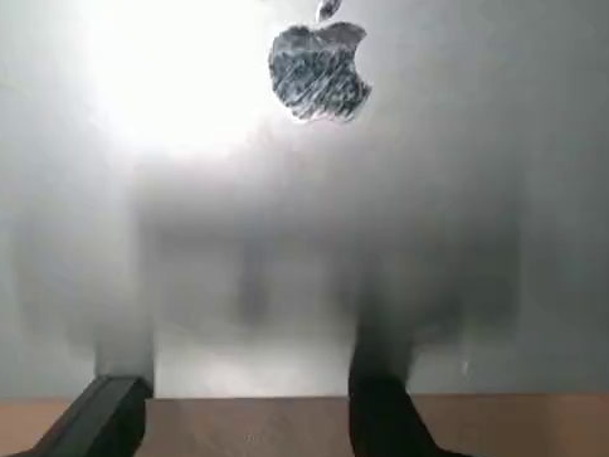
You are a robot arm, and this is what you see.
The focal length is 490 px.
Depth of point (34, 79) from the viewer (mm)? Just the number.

143

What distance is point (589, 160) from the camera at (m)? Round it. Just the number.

0.15

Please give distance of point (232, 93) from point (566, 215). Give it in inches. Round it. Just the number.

4

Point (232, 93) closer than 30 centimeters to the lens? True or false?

True

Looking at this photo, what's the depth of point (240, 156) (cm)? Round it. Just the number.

15

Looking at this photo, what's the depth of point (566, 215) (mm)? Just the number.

152

